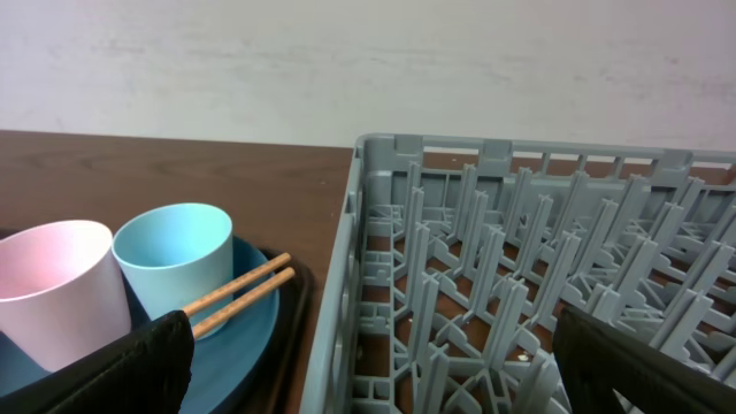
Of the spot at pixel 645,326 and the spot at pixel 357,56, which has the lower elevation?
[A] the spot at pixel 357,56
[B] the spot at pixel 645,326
B
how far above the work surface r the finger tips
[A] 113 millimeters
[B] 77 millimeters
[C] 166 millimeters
C
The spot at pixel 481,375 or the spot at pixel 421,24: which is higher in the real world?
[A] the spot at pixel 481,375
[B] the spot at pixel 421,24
B
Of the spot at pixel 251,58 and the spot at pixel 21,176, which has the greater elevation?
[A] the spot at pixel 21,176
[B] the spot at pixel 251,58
B
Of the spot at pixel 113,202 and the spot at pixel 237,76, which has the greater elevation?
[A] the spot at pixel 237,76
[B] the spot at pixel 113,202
A
